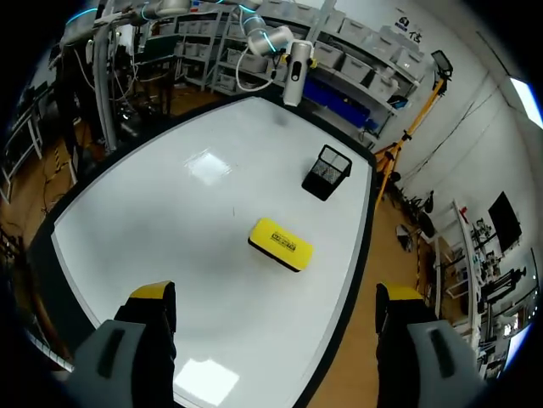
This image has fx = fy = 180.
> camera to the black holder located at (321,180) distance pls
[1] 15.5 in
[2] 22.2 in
[1] 15.5 in
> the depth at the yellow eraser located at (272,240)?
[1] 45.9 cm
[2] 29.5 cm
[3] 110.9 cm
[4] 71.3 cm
[2] 29.5 cm
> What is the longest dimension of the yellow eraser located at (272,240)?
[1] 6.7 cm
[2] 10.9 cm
[2] 10.9 cm
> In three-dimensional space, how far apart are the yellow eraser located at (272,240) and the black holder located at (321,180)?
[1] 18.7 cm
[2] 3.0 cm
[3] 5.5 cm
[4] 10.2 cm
[1] 18.7 cm
